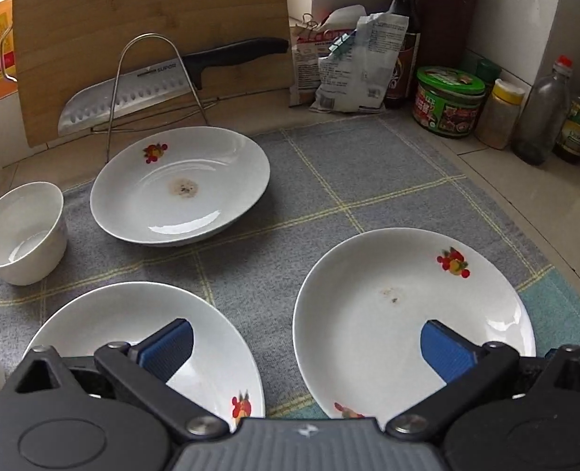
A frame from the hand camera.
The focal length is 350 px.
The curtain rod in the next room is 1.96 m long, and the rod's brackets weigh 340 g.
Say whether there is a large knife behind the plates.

Yes, a large knife with a black handle is lying behind the plates.

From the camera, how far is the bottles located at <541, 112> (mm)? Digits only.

374

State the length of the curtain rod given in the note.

1.96 m

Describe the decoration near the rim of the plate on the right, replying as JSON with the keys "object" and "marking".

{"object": "plate on the right", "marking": "small red and orange floral or fruit design"}

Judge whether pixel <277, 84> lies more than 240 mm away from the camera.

yes

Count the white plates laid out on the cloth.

There are three white plates on the cloth.

